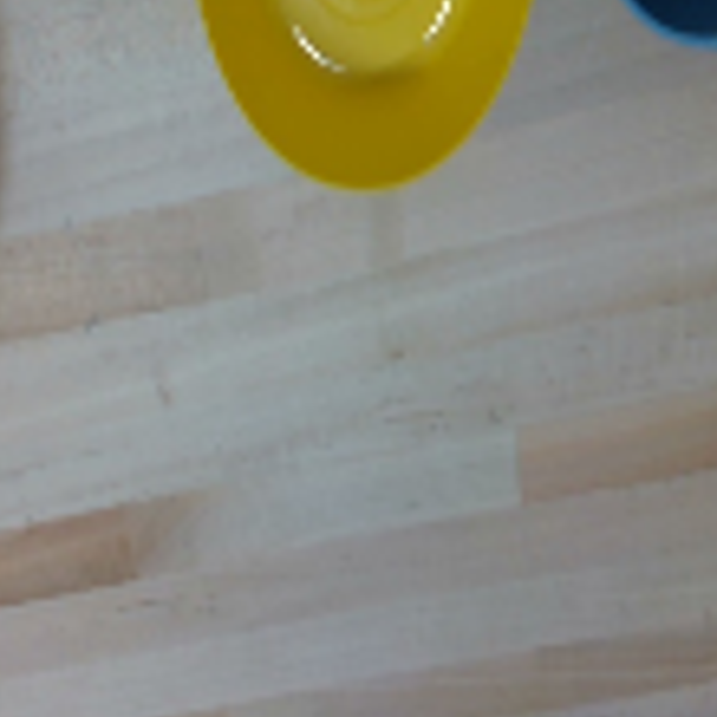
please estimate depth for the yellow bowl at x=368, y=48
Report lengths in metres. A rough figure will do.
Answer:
0.31 metres.
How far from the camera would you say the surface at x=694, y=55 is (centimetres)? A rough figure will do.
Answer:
33 centimetres.
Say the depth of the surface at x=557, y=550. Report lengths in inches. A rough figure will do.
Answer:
16 inches.
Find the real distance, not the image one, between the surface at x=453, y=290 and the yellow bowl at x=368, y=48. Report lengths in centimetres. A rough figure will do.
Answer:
9 centimetres.
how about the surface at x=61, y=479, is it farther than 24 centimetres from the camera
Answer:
Yes.
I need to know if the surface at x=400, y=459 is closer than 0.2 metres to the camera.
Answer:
No.
